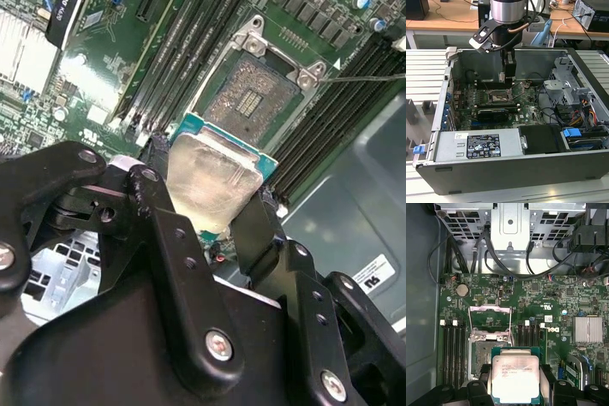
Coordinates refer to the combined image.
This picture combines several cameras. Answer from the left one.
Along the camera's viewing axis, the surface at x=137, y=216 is 3.8 in out.
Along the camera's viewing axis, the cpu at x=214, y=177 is 5.7 in out.
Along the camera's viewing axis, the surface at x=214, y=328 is 2.6 in out.
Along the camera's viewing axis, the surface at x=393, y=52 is 9.0 in out.
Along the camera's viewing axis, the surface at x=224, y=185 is 5.8 in out.
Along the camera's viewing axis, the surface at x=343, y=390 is 2.7 in out.
